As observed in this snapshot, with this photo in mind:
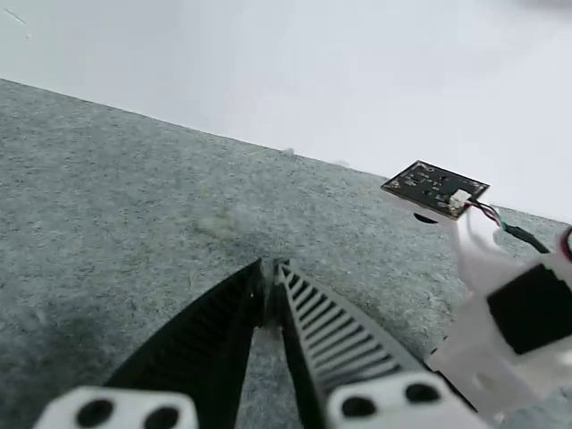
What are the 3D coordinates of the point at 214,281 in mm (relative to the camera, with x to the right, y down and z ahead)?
(-50, 46, 280)

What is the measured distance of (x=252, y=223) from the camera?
0.341 meters

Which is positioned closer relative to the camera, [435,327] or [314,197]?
[435,327]

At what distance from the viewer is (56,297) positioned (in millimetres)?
244

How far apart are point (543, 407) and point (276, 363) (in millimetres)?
172

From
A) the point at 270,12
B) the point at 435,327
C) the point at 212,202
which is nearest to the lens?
the point at 435,327

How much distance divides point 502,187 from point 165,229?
37.2 cm

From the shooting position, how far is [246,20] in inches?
15.39

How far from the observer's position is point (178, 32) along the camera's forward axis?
40.5 centimetres

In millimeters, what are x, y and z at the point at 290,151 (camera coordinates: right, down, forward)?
(6, -73, 459)

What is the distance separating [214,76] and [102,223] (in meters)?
0.205

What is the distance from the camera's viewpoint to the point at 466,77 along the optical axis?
398mm

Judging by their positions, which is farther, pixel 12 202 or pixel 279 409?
pixel 12 202

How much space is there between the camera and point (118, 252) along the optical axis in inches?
11.13

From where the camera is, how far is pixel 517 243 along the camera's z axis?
1.344 feet

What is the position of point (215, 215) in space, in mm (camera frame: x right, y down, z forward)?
(-59, 0, 339)

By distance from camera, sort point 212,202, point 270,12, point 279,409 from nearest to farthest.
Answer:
point 279,409, point 212,202, point 270,12

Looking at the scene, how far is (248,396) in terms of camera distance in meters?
0.219

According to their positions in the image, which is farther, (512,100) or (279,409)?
(512,100)

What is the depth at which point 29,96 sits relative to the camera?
1.438 ft

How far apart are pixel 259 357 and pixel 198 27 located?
32.2cm

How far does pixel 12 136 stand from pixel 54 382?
26.6 cm

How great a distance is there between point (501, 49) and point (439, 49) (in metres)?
0.057
